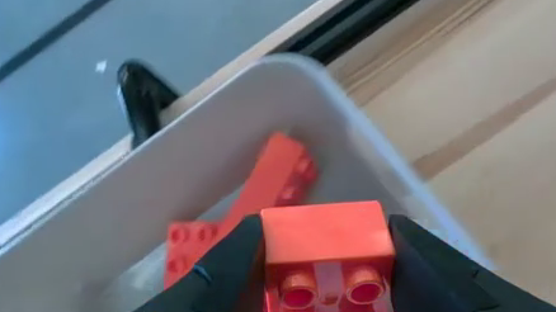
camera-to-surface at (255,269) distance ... 0.08 m
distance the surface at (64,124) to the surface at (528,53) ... 1.54 m
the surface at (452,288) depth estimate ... 0.07 m
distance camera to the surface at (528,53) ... 0.23 m
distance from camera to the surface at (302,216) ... 0.10 m
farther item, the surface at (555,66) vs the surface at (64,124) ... The surface at (64,124)
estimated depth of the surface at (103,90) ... 1.47 m
